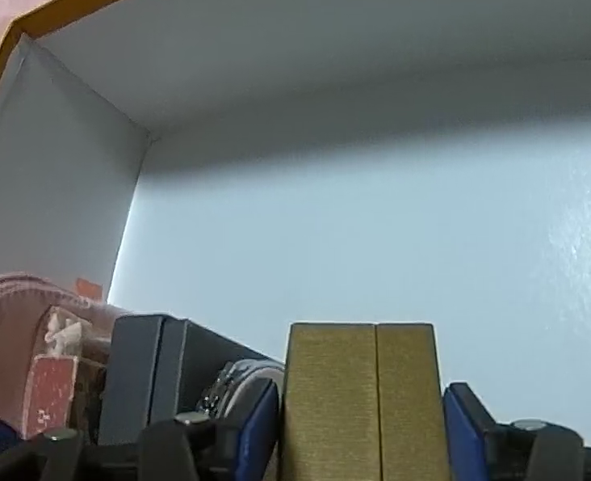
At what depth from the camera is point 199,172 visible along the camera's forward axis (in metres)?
0.299

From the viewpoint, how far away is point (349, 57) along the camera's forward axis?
0.256 meters

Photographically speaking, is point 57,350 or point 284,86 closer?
point 57,350

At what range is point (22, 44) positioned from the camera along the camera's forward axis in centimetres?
25.7

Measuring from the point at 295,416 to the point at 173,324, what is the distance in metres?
0.066

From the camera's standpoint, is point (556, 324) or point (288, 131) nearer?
point (556, 324)

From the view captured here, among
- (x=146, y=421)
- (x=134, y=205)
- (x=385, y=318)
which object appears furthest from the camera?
(x=134, y=205)

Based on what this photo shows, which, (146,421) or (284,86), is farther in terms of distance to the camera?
(284,86)

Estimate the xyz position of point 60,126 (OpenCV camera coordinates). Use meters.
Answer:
(-0.118, -0.056, 0.282)

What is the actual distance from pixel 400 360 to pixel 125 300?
19.5cm

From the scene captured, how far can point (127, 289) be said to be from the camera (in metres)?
0.296

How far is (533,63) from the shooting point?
230 mm

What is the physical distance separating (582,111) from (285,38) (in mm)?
127

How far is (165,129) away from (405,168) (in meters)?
0.144

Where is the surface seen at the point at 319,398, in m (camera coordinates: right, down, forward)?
(0.005, 0.034, 0.130)

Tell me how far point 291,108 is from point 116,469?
0.735 ft

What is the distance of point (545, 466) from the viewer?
76mm

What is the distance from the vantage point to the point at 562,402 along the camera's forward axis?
0.594 feet

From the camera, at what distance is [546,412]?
0.182 metres

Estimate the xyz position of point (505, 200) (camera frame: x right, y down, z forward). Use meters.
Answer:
(0.080, -0.015, 0.220)

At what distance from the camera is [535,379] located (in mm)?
189

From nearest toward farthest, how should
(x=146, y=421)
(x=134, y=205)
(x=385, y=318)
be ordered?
(x=146, y=421) < (x=385, y=318) < (x=134, y=205)

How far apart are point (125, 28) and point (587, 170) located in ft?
0.660
